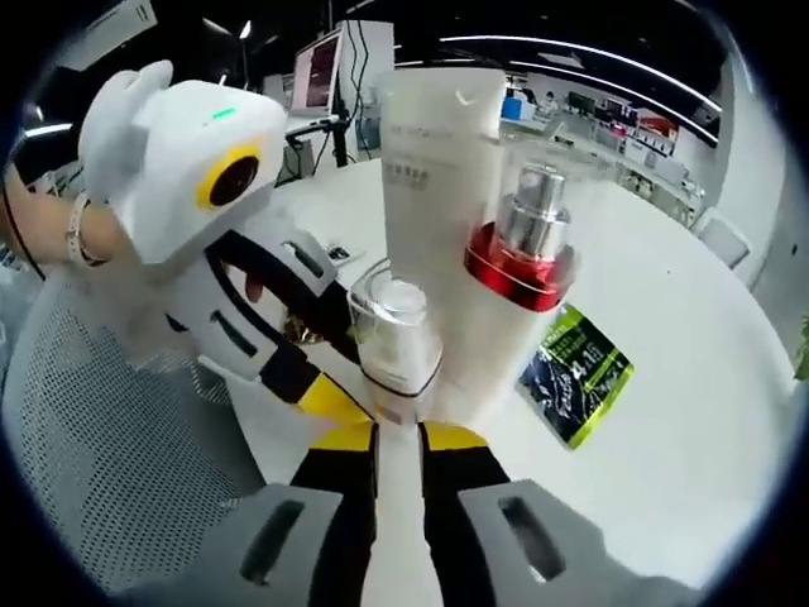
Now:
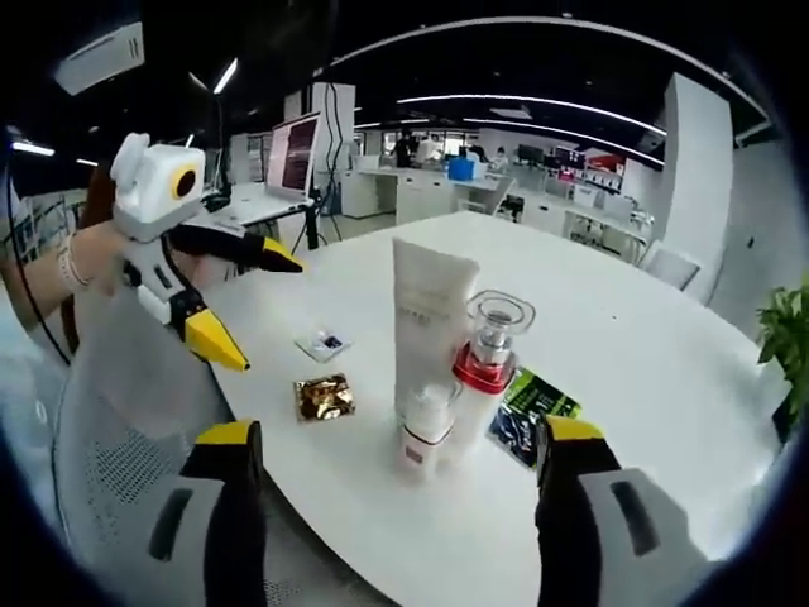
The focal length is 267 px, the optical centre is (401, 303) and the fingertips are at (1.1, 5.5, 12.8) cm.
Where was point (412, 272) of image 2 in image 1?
[405, 106]
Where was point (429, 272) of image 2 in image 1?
[427, 100]
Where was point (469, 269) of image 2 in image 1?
[488, 85]
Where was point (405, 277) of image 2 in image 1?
[395, 115]
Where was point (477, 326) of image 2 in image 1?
[506, 187]
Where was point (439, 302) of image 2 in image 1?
[441, 145]
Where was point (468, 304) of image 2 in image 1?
[488, 145]
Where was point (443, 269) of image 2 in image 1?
[447, 92]
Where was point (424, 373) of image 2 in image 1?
[421, 272]
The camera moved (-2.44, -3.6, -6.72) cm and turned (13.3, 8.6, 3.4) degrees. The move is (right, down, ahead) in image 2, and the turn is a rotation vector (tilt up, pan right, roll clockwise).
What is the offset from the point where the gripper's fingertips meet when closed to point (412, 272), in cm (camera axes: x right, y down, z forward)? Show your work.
Match in image 1: (405, 106)
Lens distortion: too large to triangulate
Depth by eye ≈ 16.6 cm
Right of the camera = (x - centre x) * depth / focal length = (412 - 401) * 16.6 / 267 = 0.7 cm
Down from the camera = (y - centre y) * depth / focal length = (272 - 303) * 16.6 / 267 = -1.9 cm
From the fingertips = (right, down, depth) - fingertips = (0.7, -1.9, 16.6) - (1.1, 5.5, 12.8) = (-0.4, -7.4, 3.8) cm
Between the fingers? no
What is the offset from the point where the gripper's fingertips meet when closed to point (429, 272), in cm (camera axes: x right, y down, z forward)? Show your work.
Match in image 1: (427, 100)
Lens distortion: too large to triangulate
Depth by eye ≈ 15.9 cm
Right of the camera = (x - centre x) * depth / focal length = (429 - 401) * 15.9 / 267 = 1.7 cm
Down from the camera = (y - centre y) * depth / focal length = (272 - 303) * 15.9 / 267 = -1.8 cm
From the fingertips = (right, down, depth) - fingertips = (1.7, -1.8, 15.9) - (1.1, 5.5, 12.8) = (0.6, -7.3, 3.1) cm
Between the fingers? no
